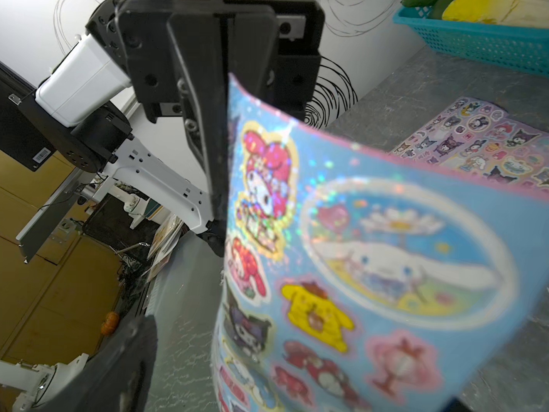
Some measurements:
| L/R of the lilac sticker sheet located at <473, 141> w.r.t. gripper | right |
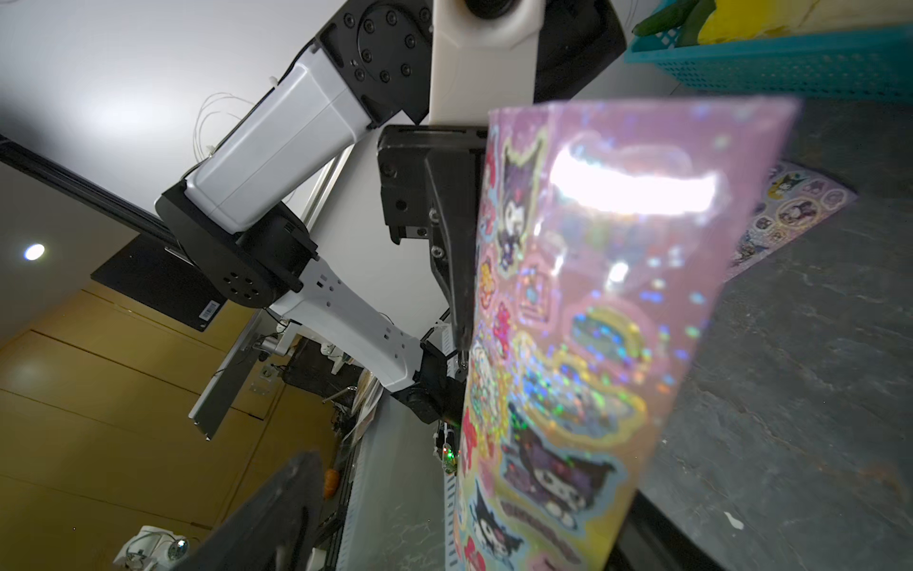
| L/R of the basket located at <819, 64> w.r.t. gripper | right |
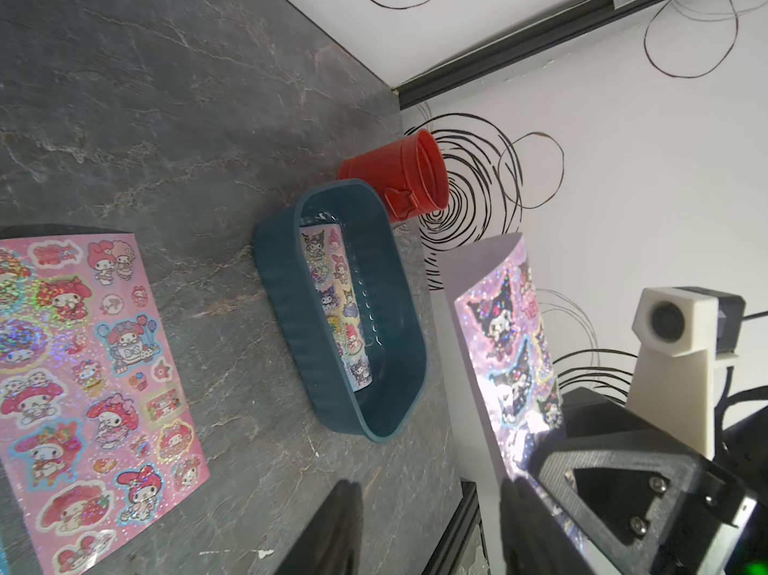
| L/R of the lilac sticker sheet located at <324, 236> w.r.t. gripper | left |
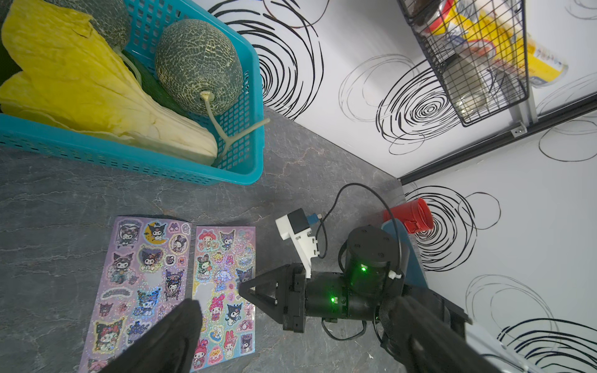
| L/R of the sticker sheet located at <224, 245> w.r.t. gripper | left |
